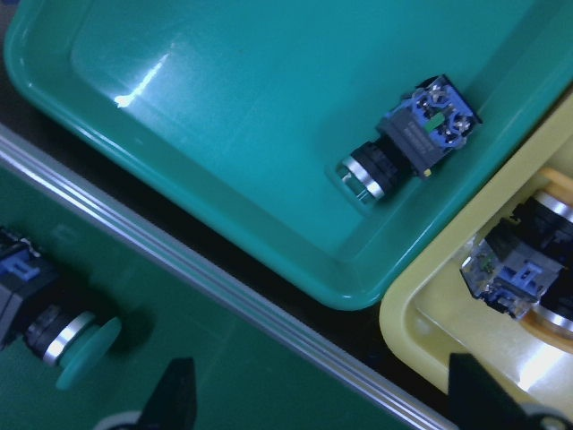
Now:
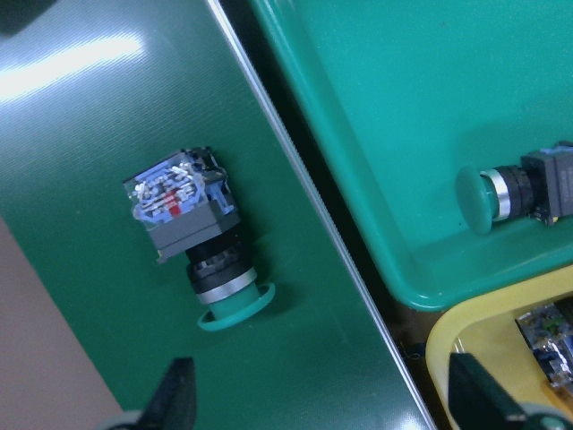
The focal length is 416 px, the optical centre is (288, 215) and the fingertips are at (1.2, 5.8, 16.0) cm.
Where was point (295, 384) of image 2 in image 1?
out of view
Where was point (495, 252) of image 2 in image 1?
[401, 222]
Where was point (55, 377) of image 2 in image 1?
out of view
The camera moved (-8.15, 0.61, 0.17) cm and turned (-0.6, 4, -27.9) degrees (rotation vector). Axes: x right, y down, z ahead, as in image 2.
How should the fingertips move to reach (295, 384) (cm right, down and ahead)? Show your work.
In image 1: out of view, so can't triangulate
Depth ≈ 21.5 cm
Right of the camera = (x − centre x) × depth ÷ focal length = (295 − 288) × 21.5 ÷ 416 = 0.4 cm
Down from the camera = (y − centre y) × depth ÷ focal length = (384 − 215) × 21.5 ÷ 416 = 8.7 cm
Offset = (right, down, depth) − fingertips = (0.4, 8.7, 21.5) − (1.2, 5.8, 16.0) = (-0.8, 2.9, 5.5) cm
Between the fingers? no
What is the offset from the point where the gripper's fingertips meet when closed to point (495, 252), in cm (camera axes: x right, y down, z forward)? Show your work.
In image 1: (401, 222)
Lens distortion: small
Without the rotation = (401, 222) rotated by (0.6, -4, 27.9) degrees = (356, 262)
Shift in x = 356 − 495 = -139 px
Pixels from centre = 356 − 288 = 68 px
Depth = (focal length × move right − pixels from centre × move ahead) ÷ shift = (416 × (-8.15) − 68 × 0.17) ÷ (-139) = (-3390.4 − 11.56) ÷ (-139) = -3401.96 ÷ (-139) = 24.5 cm
Right of the camera = (x − centre x) × depth ÷ focal length = (495 − 288) × 24.5 ÷ 416 = 12.2 cm
Down from the camera = (y − centre y) × depth ÷ focal length = (252 − 215) × 24.5 ÷ 416 = 2.2 cm
Offset = (right, down, depth) − fingertips = (12.2, 2.2, 24.5) − (1.2, 5.8, 16.0) = (11.0, -3.6, 8.5) cm
Between the fingers? no
